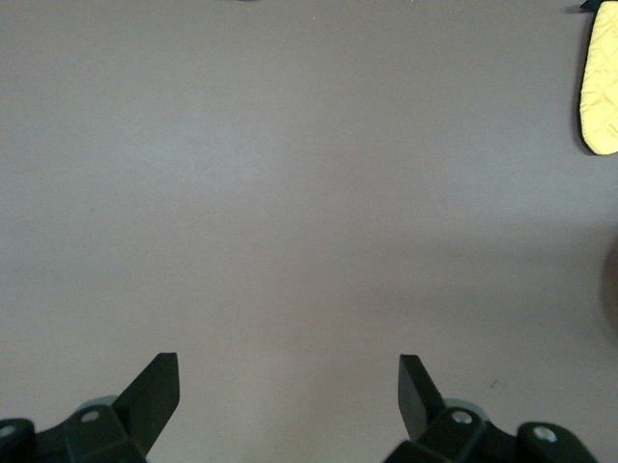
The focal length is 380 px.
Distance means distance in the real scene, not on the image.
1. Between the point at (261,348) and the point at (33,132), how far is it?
My estimate is 529 millimetres.
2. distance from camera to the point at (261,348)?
The camera is 651 millimetres from the point at (261,348).
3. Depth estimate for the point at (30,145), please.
I'd estimate 622 millimetres.
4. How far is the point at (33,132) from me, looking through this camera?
About 620 millimetres.
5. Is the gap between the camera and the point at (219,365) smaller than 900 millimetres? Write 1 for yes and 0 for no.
1
